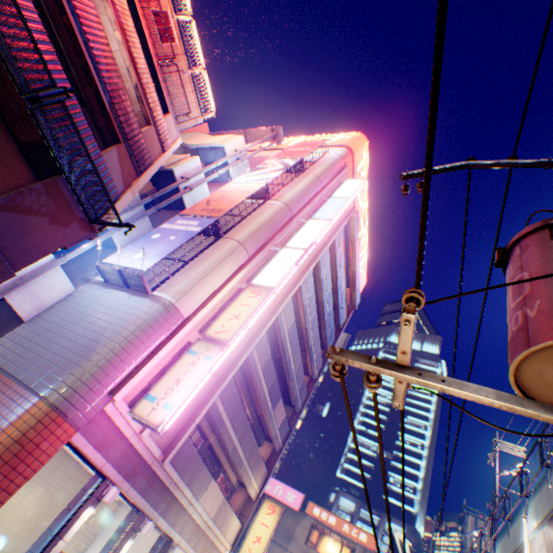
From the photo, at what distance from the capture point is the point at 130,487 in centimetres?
1018

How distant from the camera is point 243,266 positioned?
13.8 metres

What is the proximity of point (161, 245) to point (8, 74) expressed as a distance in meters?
7.40

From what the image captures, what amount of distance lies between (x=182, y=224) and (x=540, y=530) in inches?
694

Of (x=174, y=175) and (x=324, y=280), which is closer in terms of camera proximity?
(x=174, y=175)

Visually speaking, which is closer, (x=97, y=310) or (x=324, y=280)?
(x=97, y=310)

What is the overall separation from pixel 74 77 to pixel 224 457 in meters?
18.4

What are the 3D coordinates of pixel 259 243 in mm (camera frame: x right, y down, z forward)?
(-830, -1586, 14971)

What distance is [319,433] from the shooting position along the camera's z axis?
196 feet

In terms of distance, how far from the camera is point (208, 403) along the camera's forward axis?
1272 centimetres

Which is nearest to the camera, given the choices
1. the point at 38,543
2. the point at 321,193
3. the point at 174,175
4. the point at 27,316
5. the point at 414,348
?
the point at 38,543

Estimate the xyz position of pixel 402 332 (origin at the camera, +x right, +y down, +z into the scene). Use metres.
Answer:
(0.85, 0.38, 2.11)

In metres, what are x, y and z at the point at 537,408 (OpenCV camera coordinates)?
(1.56, 0.80, 1.86)

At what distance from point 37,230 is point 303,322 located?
1782 cm

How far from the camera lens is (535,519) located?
10.8 m

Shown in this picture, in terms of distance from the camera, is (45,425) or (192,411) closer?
(45,425)

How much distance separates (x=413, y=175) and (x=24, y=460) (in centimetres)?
1052

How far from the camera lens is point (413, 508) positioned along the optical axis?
4764cm

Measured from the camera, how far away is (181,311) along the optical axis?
36.5ft

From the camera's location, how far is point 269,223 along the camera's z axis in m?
15.8

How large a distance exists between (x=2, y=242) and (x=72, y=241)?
127cm

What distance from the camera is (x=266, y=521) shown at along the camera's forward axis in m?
17.4

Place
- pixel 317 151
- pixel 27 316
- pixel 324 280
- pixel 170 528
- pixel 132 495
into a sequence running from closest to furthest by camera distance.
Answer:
pixel 132 495, pixel 27 316, pixel 170 528, pixel 324 280, pixel 317 151
